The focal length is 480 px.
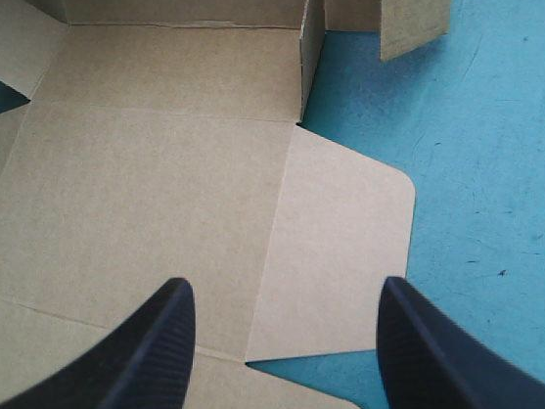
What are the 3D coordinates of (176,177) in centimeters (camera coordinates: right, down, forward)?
(-7.4, -2.1, 37.6)

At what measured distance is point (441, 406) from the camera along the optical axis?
8.0cm

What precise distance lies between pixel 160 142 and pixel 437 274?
0.23 metres

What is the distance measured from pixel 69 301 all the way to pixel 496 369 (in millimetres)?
336

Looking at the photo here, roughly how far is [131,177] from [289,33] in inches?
6.98

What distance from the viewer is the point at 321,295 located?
0.33 m

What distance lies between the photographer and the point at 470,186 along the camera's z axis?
33.9cm

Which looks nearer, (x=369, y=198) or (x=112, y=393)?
(x=112, y=393)

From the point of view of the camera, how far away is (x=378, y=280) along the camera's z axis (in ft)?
1.07

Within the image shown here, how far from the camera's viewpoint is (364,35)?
0.40 metres

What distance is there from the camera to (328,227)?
0.34 meters

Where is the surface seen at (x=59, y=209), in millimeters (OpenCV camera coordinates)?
(-169, 4, 388)

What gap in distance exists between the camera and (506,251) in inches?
12.57

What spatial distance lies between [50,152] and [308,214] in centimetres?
22.8

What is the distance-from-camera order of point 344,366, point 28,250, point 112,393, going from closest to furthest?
point 112,393 → point 344,366 → point 28,250

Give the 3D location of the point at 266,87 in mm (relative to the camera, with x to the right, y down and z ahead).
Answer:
(-5, -95, 390)

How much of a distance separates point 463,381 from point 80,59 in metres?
0.45

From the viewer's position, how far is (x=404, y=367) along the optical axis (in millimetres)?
100

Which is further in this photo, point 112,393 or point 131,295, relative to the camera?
point 131,295

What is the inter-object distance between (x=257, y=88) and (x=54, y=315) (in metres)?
0.23

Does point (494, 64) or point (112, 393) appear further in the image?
point (494, 64)

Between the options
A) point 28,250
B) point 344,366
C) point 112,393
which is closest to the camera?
point 112,393

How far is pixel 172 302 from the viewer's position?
0.10 meters
